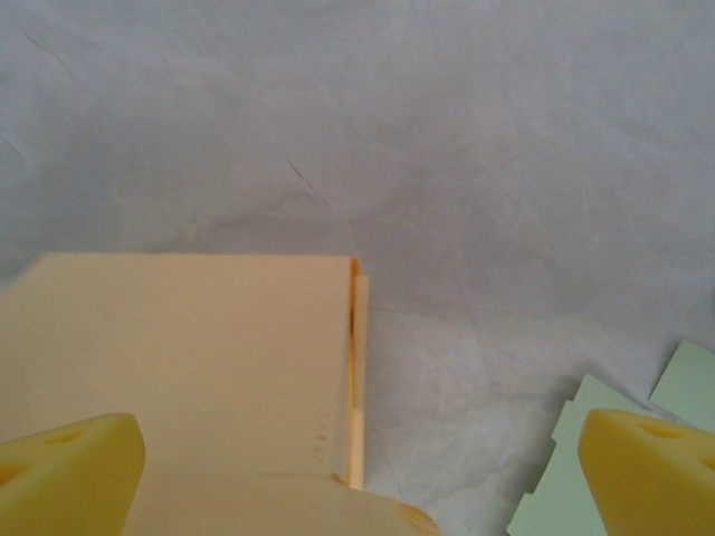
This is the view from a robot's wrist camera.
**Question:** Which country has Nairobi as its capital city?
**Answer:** Nairobi is the capital city of Kenya.

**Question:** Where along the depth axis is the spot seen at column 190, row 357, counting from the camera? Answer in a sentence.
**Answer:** Measured from the camera, the spot seen at column 190, row 357 is 153mm away.

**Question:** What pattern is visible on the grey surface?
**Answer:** Marble-like veining

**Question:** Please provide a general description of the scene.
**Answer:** A grey, veined surface fills much of the view, with a large pale orange, flat-faced object at the lower left and pale green, flat, angular pieces at the lower right. Two yellow gripper fingers extend into the frame from the lower left and lower right.

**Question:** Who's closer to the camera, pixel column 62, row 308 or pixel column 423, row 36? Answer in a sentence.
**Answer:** Of pixel column 62, row 308 and pixel column 423, row 36, the lower depth value goes to pixel column 62, row 308.

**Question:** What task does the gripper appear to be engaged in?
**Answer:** The gripper appears to be positioned over a surface to handle or approach the flat-faced items below it.

